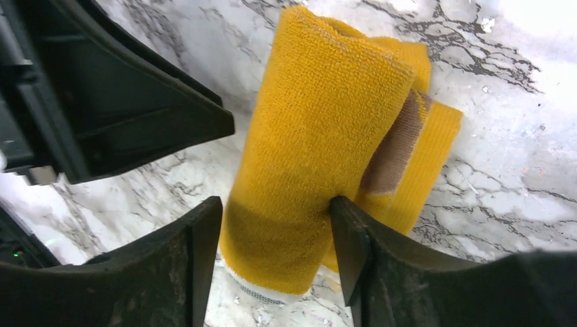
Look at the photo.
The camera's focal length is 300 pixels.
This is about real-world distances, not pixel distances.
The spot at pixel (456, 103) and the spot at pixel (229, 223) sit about thirteen centimetres from each other.
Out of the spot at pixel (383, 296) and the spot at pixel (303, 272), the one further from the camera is the spot at pixel (303, 272).
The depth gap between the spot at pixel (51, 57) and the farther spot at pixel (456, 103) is three centimetres.
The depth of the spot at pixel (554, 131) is thirteen centimetres.
